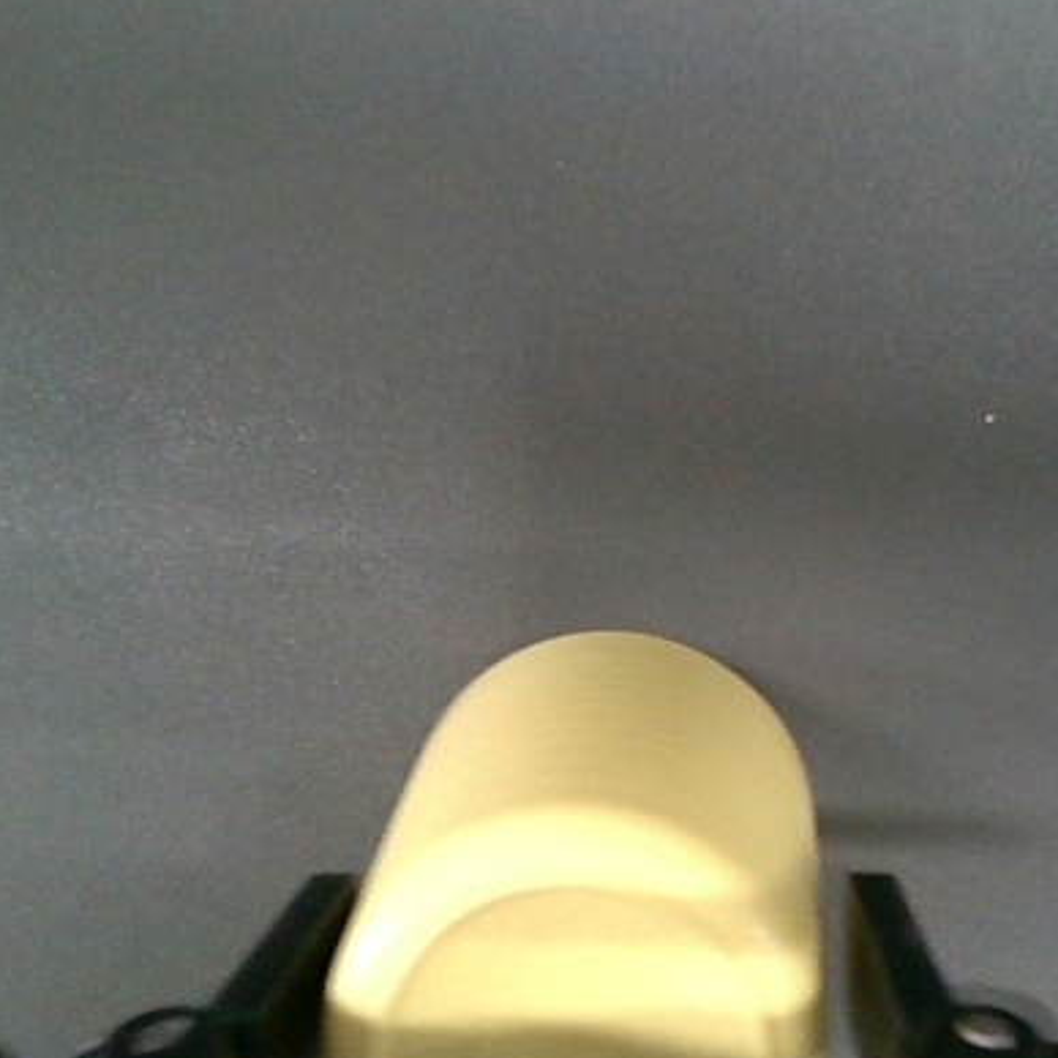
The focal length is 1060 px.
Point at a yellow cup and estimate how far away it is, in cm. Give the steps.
Location: (573, 983)
Endpoints: (353, 920), (816, 920)
Size in pixels = 816 - 353 = 463 px
True size ≈ 5.4 cm
Distance = focal length × true size / size in pixels = 1060 × 5.4 / 463 = 12.4 cm
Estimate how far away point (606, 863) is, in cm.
11.6
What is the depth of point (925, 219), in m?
0.20
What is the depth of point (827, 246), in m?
0.20
